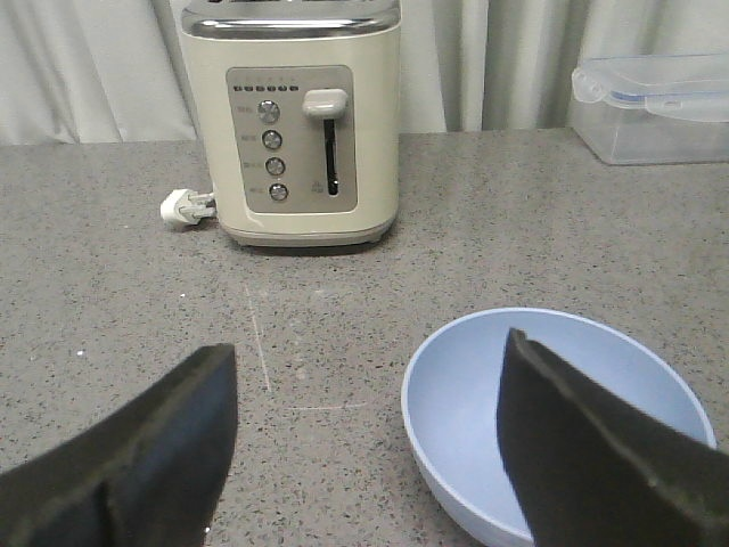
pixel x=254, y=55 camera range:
14.1 inches
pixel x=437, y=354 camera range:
11.6 inches
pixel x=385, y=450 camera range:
11.9 inches
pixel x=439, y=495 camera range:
9.3 inches
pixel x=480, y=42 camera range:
24.3 inches
